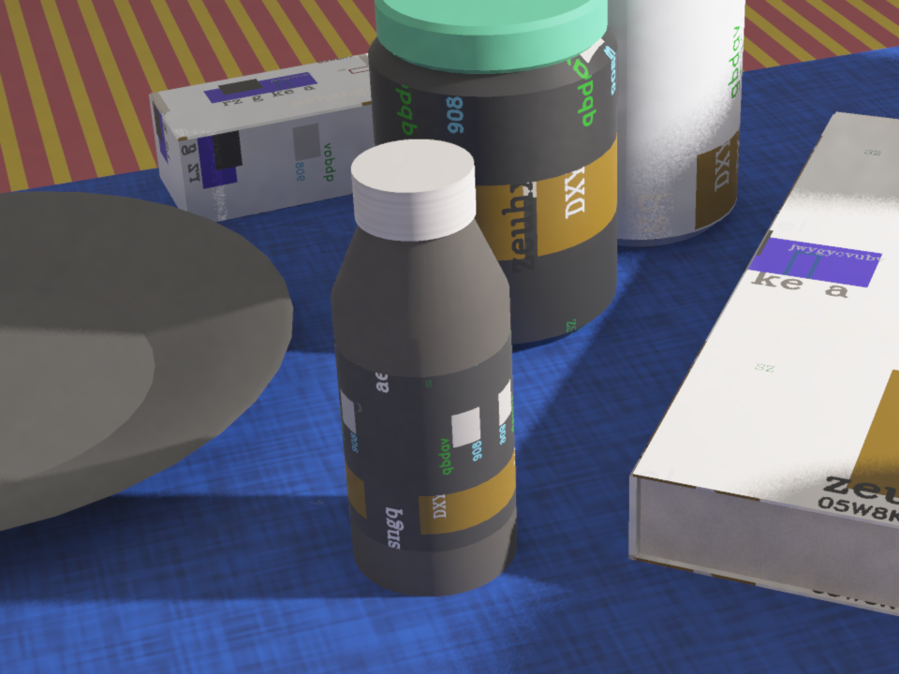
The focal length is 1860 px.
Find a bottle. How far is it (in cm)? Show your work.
Location: (424, 376)
Edge pixels: (412, 139), (434, 595)
Apparent size = sqrt((434 - 412)**2 + (595 - 139)**2) = 457 px
Actual size ~ 12.1 cm
Distance from the camera = focal length * actual size / apparent size = 1860 * 12.1 / 457 = 49.2 cm
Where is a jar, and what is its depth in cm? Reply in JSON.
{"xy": [518, 138], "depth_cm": 55.6}
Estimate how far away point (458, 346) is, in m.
0.46
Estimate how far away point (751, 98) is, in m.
0.76
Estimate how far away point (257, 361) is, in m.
0.57
